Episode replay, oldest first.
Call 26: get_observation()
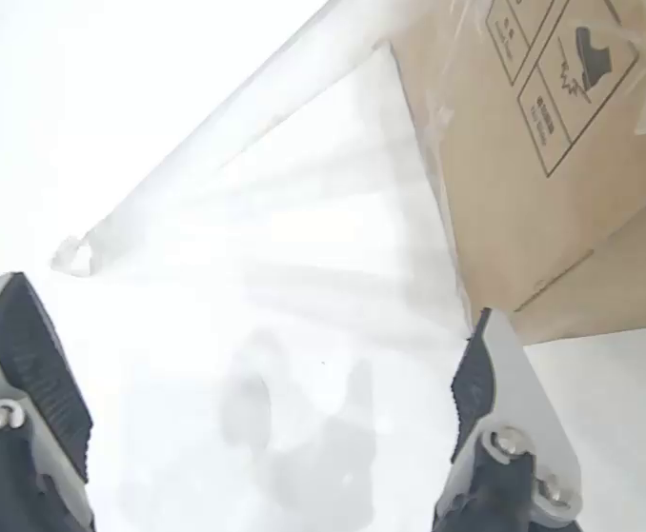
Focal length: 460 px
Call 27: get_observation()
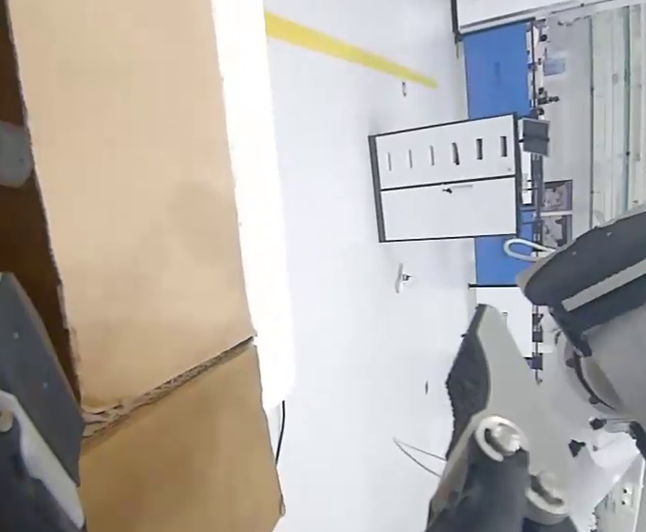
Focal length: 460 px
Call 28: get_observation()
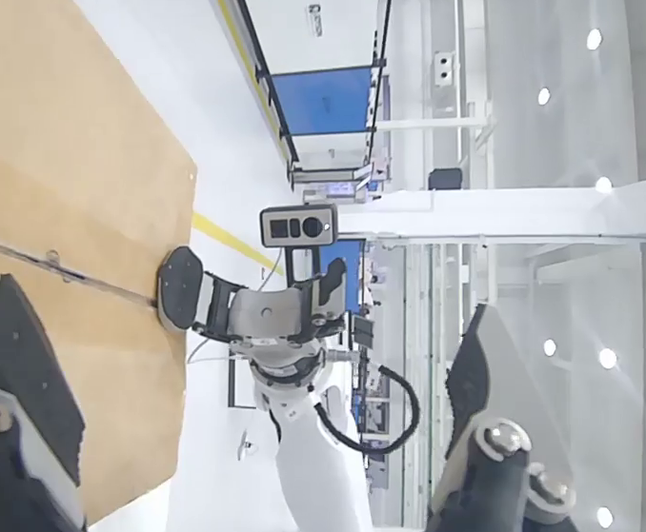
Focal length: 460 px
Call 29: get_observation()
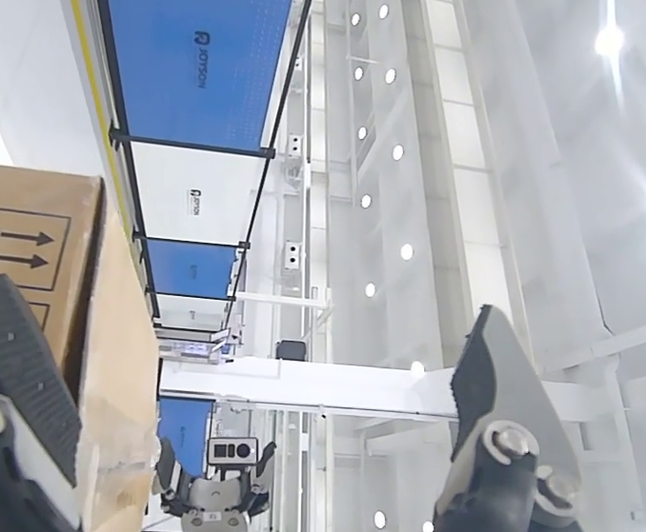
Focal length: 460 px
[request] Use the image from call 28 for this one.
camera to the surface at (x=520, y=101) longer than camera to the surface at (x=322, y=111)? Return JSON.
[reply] {"result": true}
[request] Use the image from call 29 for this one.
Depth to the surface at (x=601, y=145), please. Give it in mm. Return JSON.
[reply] {"result_mm": 4703}
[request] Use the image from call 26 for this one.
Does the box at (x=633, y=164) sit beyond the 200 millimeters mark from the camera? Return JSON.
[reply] {"result": false}
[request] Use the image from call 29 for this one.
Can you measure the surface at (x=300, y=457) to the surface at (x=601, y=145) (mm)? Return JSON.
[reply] {"result_mm": 5108}
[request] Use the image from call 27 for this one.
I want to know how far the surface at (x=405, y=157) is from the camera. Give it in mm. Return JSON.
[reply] {"result_mm": 2967}
